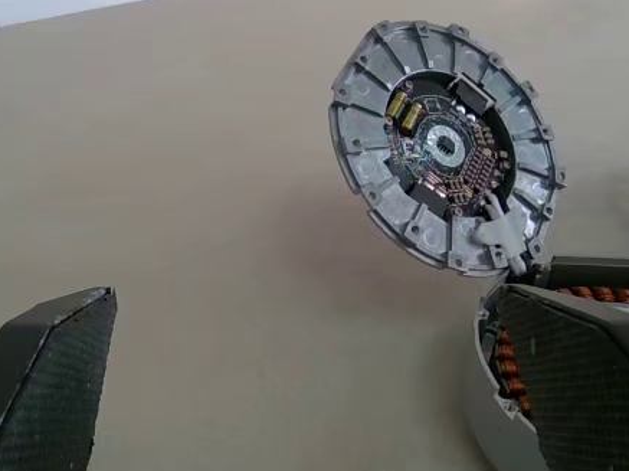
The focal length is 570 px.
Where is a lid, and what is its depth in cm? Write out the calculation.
Location: (441, 136)
Edges: (344, 67), (547, 228)
Apparent size = sqrt((547 - 344)**2 + (228 - 67)**2) = 259 px
Real size ~ 8.0 cm
Distance = focal length * real size / apparent size = 570 * 8.0 / 259 = 17.6 cm
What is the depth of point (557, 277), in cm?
17.7
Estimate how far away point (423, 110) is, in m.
0.17
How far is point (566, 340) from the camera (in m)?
0.08
